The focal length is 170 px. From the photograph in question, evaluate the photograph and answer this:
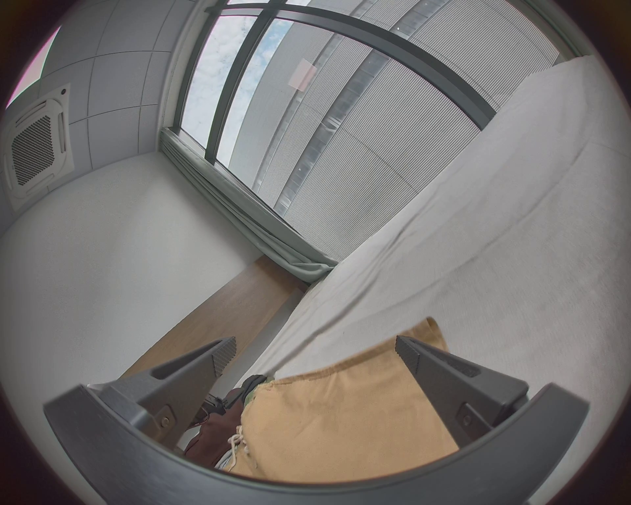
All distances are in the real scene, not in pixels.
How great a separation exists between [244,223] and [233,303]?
605 mm

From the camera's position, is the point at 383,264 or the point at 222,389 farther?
the point at 222,389

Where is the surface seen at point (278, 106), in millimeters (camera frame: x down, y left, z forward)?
(-1002, 245, 926)

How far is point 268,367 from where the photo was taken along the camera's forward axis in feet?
1.894

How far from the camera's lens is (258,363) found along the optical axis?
732 mm

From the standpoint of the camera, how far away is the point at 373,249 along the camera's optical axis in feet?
2.311

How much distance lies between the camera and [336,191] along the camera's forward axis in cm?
100.8

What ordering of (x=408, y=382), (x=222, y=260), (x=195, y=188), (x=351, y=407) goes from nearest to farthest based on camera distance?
1. (x=408, y=382)
2. (x=351, y=407)
3. (x=222, y=260)
4. (x=195, y=188)

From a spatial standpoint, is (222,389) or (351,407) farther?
(222,389)

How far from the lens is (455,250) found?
240 millimetres

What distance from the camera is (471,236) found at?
0.729 ft

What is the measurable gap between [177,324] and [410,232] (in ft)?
4.028

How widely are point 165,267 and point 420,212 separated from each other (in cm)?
146.1

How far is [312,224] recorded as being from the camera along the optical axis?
46.75 inches

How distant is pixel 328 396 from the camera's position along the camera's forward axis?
221mm

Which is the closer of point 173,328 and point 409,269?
point 409,269

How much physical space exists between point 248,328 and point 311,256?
64.4cm

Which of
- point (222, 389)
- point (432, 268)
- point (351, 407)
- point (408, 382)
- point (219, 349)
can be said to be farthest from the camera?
point (222, 389)

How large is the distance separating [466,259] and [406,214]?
1.684ft

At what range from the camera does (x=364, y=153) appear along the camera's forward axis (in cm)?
83.7

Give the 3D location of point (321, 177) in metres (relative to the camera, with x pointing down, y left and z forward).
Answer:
(-0.472, -0.048, 1.011)

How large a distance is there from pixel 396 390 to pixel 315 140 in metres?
1.154

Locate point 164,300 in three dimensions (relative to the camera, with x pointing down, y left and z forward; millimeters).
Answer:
(296, 930, 826)
